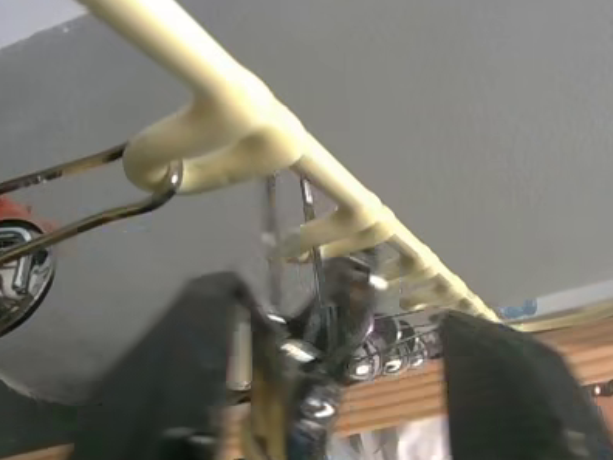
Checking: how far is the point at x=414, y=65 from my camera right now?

It's 23 inches away.

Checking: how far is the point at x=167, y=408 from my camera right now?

It's 3 inches away.

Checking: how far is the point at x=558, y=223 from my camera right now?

It's 24 inches away.

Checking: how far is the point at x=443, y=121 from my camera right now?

It's 24 inches away.

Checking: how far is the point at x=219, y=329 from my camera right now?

It's 3 inches away.

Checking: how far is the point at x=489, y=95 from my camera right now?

It's 23 inches away.

